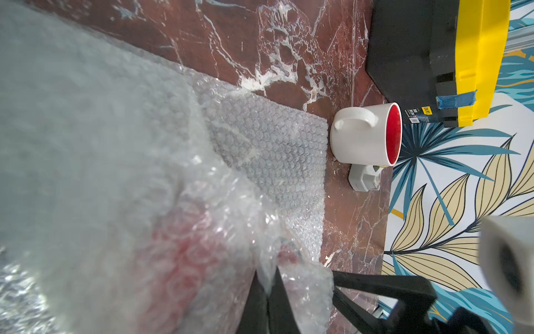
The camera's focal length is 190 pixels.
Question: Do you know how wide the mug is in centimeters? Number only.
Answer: 11.4

